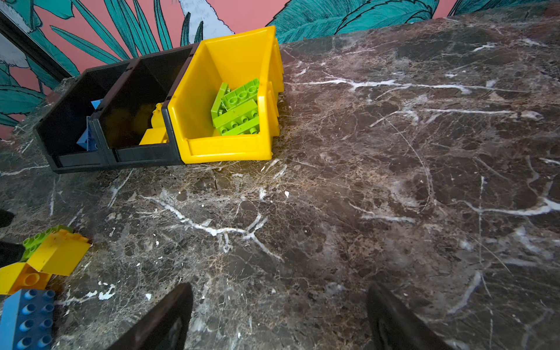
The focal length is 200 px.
Which of the spot at x=216, y=27 or the spot at x=181, y=247 is the shorter distance from the camera?
A: the spot at x=216, y=27
B: the spot at x=181, y=247
B
What's the straight distance from the spot at x=216, y=27 over to the spot at x=446, y=269?
A: 3.2 inches
B: 11.6 inches
C: 22.0 inches
D: 6.1 inches
C
Depth-wise, which is further back, the spot at x=446, y=269 or the spot at x=201, y=78?
A: the spot at x=446, y=269
B: the spot at x=201, y=78
B
Could you estimate how far the spot at x=460, y=93 is from the camera?
A: 6.7 inches
B: 14.0 inches
C: 4.7 inches
D: 9.7 inches
D
How far is it from the spot at x=395, y=80 over to the spot at x=120, y=284?
A: 17.0 inches
B: 59.8 inches
C: 31.9 inches
D: 112.2 inches
A
how far is it the spot at x=181, y=247 to the spot at x=201, y=78
A: 8.6 inches
B: 17.3 inches
C: 35.0 inches
D: 4.2 inches
A
How much greater is the camera distance to the spot at x=395, y=80 than to the spot at x=120, y=284?
A: 1.4 inches
B: 2.2 inches
B
